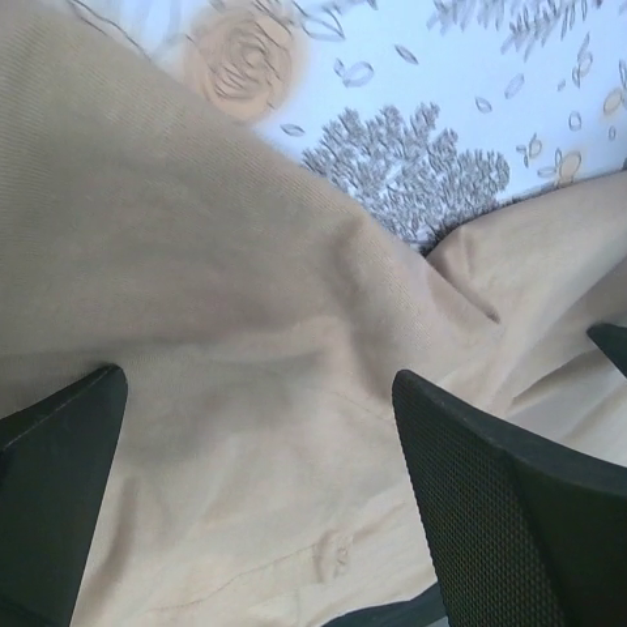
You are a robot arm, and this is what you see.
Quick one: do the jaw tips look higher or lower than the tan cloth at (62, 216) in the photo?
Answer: lower
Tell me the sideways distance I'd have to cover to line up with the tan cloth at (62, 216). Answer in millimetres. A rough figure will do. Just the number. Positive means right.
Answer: -43
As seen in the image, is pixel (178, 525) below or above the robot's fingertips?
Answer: below
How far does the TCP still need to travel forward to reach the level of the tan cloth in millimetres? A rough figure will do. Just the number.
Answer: 10
